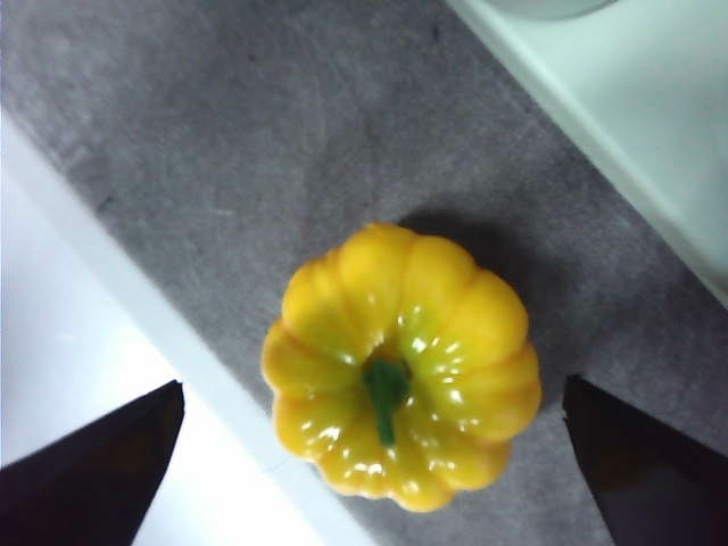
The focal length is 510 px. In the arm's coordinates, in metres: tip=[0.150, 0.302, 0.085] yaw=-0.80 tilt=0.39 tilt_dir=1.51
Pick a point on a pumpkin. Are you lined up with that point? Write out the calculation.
Pumpkin: at (398, 364)
Where the gripper would land: (384, 385)
Offset right in the picture ≈ 0.003 m
Offset up in the picture ≈ 0.004 m
Picture right, in the arm's axes = (cos(yaw), sin(yaw)) = (cos(-0.80), sin(-0.80)) = (0.697, -0.717)
Picture up, in the arm's axes = (-sin(yaw), cos(yaw)) = (0.717, 0.697)
Move = offset right × picture right + offset up × picture up = 0.003 × (0.697, -0.717) + 0.004 × (0.717, 0.697) = (0.005, 0.001) m
Target = tip + move = (0.150, 0.302) + (0.005, 0.001) = (0.155, 0.303) m
Length of the move = √(0.005² + 0.001²) = 0.005 m
Lined up (within 0.02 m)? 0.005 < 0.02, so yes
